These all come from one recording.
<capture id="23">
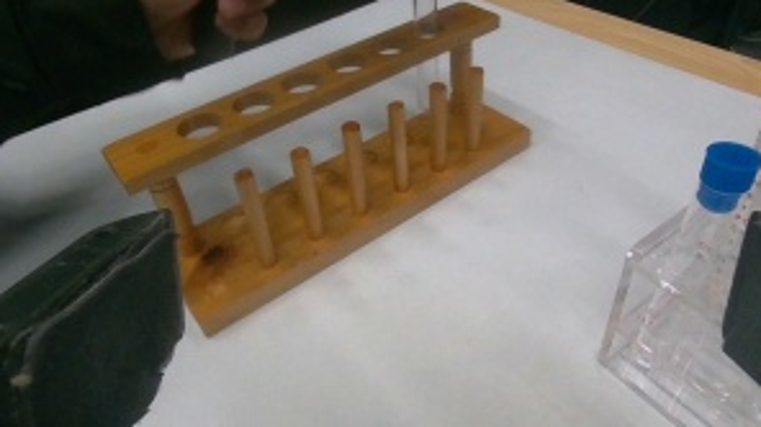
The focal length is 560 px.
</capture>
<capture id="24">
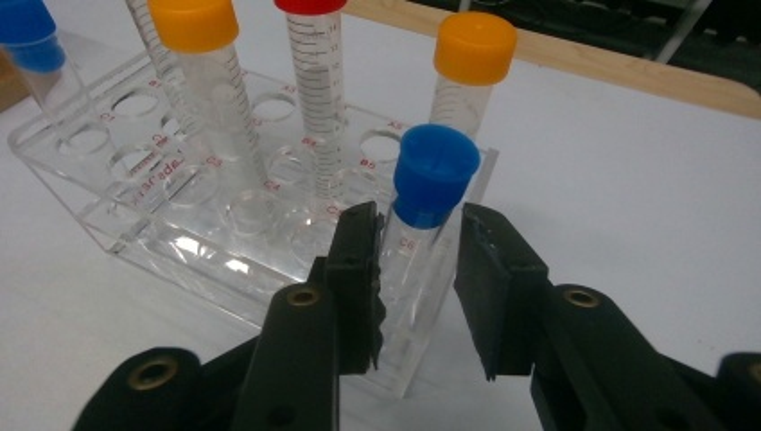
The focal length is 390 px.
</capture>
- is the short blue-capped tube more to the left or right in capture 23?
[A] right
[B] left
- [A]
